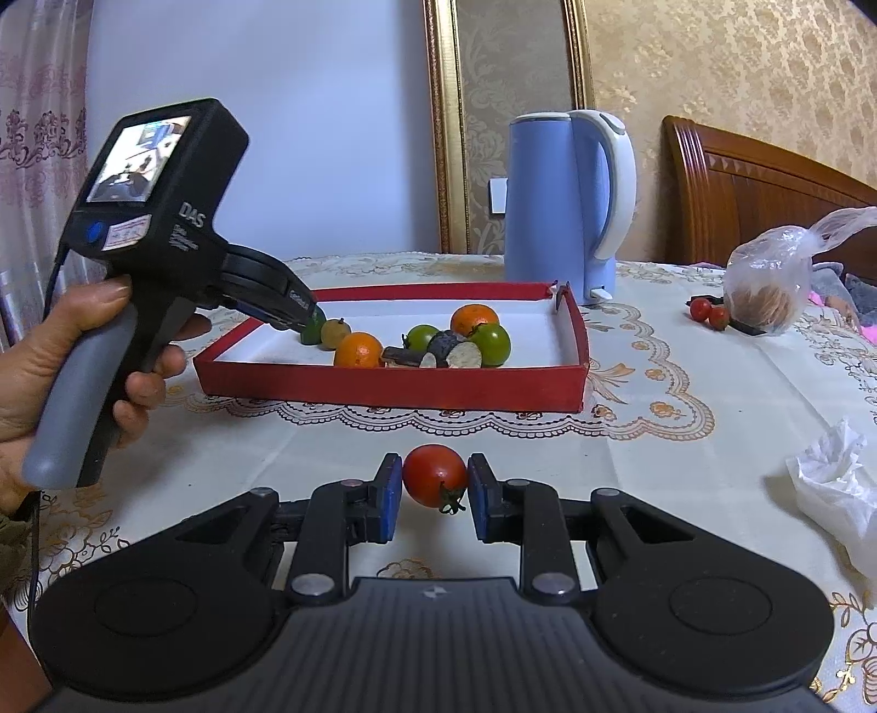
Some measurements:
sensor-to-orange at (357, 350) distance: 11.3 in
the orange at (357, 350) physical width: 1.4 in
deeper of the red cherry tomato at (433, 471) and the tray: the tray
